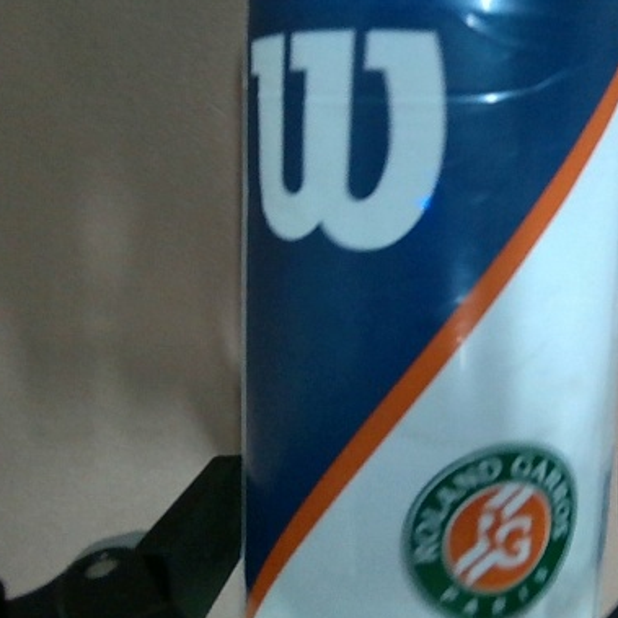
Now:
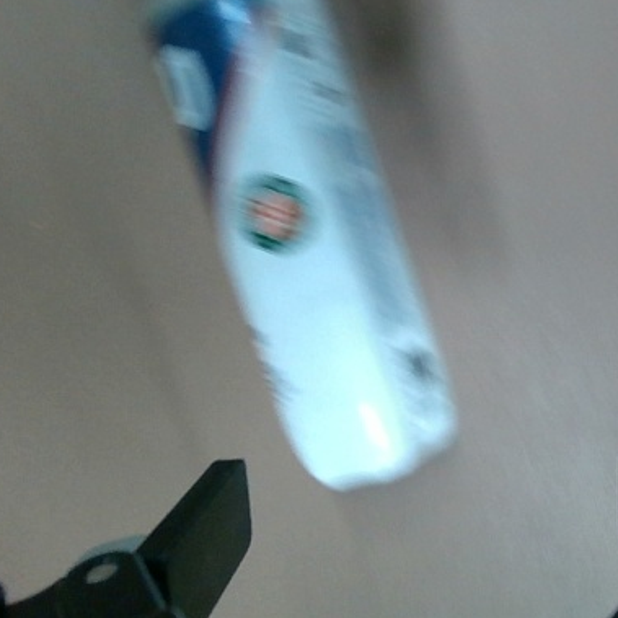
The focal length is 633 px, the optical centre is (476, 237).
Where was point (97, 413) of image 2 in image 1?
out of view
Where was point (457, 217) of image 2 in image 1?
hidden
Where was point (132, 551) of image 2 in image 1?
on the gripper
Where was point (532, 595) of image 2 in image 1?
out of view
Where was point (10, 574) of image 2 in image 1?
out of view
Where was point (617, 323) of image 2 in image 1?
out of view
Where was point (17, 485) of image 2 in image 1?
out of view
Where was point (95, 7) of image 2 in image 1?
out of view
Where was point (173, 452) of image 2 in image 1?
out of view
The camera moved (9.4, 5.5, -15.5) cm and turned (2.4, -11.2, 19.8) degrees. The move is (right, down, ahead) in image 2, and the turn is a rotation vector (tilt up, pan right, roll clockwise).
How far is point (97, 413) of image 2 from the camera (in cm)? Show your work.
Match in image 1: out of view, so can't triangulate
Depth by eye ≈ 31.9 cm
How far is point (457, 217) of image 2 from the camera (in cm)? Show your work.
Match in image 1: hidden, so can't triangulate
Depth by eye ≈ 32.5 cm
